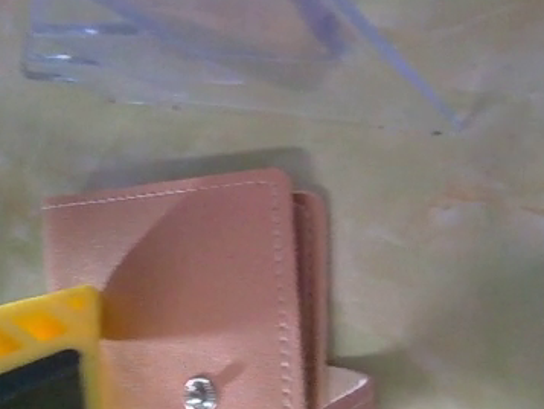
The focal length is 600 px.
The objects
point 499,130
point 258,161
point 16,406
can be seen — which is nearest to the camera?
point 16,406

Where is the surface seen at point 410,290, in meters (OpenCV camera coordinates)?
(0.031, 0.020, 0.133)

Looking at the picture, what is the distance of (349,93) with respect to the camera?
0.139 metres

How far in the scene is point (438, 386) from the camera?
0.428 feet

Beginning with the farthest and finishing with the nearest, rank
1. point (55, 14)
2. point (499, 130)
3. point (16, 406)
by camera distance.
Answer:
point (55, 14)
point (499, 130)
point (16, 406)

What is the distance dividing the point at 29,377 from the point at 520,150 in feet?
0.352

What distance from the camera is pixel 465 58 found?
0.129 meters

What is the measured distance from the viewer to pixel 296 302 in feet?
0.448

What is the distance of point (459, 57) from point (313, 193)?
4.5 cm

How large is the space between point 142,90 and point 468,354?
107 mm

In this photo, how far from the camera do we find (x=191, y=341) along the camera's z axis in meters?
0.147

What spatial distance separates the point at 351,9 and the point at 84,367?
98mm

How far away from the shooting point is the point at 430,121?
13.2cm

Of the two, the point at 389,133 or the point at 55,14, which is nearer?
the point at 389,133

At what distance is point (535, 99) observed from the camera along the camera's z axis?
4.83 inches

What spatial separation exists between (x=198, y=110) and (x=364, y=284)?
0.203ft

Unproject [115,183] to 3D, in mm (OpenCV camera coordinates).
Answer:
(-44, -6, 168)

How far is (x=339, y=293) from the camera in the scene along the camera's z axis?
14.0cm

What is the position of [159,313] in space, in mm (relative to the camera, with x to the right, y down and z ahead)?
(-29, 28, 151)

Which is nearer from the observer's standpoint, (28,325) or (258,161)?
(28,325)

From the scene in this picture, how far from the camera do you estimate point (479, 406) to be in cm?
12.7

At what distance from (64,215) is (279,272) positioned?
0.067m
